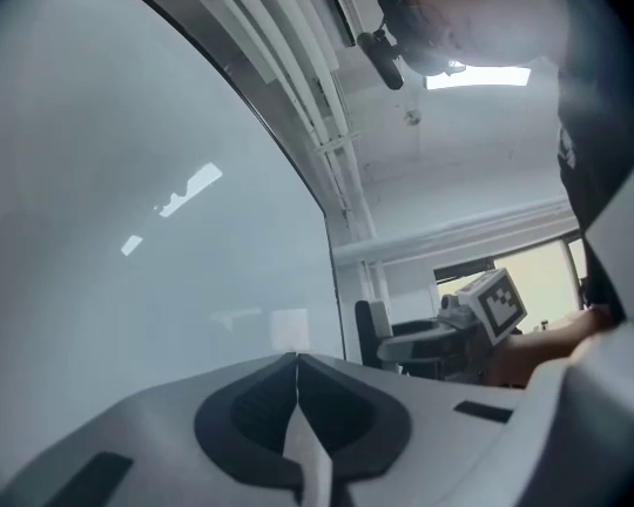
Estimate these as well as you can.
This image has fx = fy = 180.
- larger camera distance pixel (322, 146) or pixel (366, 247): pixel (366, 247)
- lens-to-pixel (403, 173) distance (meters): 2.35
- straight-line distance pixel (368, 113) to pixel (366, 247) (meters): 1.51
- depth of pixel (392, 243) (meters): 1.74
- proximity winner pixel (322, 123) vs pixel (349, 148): pixel (322, 123)
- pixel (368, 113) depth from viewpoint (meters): 1.70
